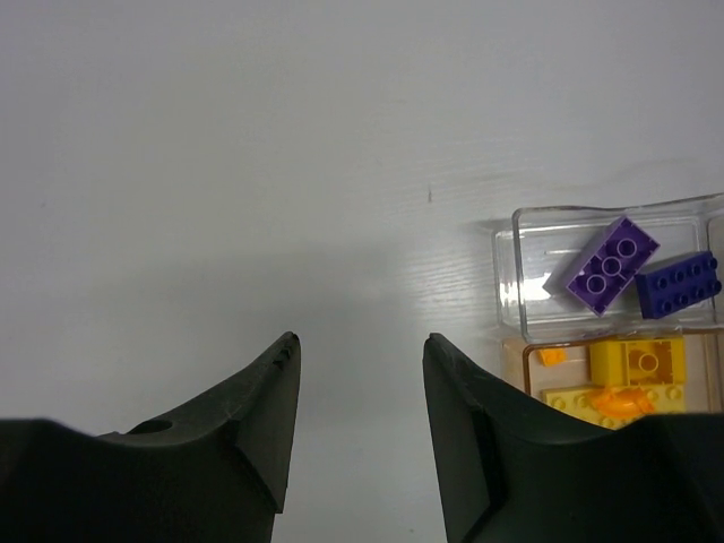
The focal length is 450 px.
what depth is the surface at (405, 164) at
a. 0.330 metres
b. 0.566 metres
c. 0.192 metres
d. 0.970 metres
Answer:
a
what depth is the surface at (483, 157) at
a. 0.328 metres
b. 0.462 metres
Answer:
a
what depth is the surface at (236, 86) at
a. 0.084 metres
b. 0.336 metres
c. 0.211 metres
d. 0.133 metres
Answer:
b
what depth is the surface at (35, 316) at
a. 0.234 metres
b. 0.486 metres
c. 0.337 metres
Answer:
c
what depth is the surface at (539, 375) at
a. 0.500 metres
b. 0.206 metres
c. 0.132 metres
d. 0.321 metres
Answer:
d
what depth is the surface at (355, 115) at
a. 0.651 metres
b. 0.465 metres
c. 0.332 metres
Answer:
c
